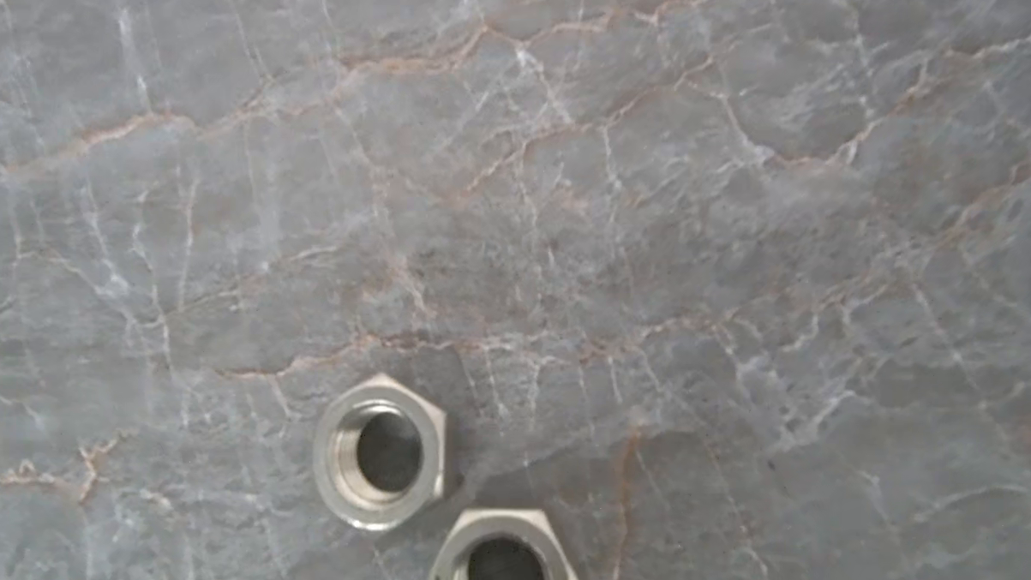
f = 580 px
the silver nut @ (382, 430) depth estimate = 11.3 centimeters
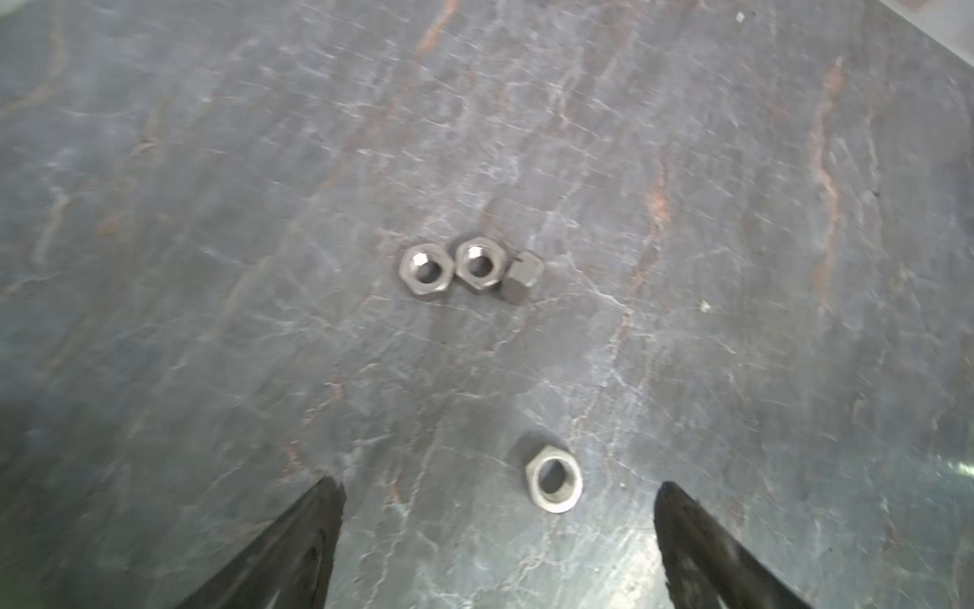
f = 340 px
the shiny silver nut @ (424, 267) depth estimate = 16.8 centimeters
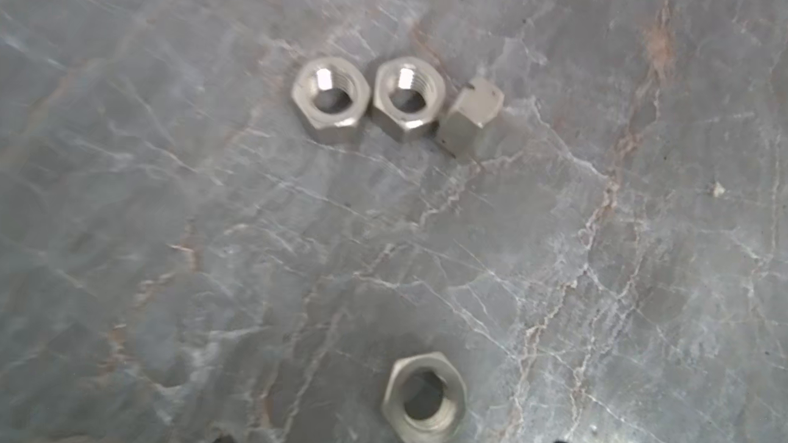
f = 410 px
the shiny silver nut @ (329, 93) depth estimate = 14.1 centimeters
